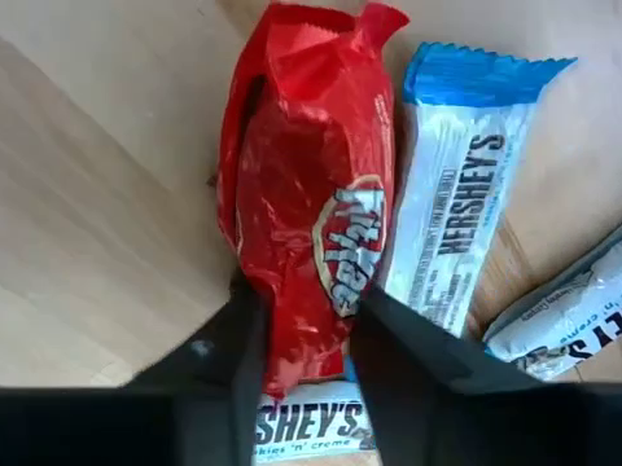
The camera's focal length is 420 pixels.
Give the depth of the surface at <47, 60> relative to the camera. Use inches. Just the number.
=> 2.8
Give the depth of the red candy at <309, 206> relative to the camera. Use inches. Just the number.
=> 3.2
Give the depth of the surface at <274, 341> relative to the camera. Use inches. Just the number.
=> 3.7
